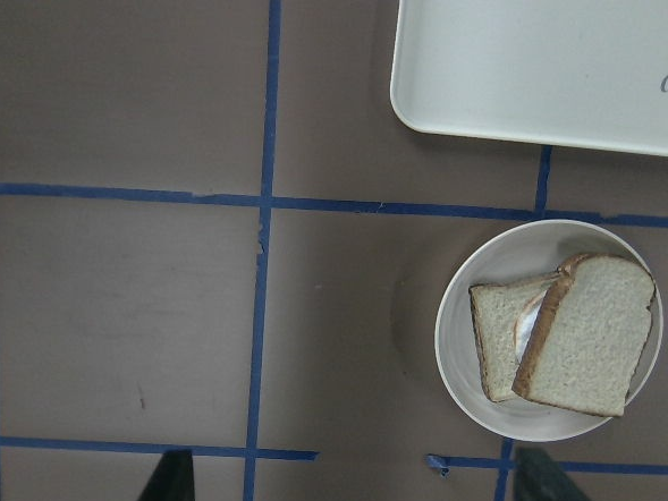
Input: how far the plate seen at <458, 341> from gripper fingers
Output: 33.5 centimeters
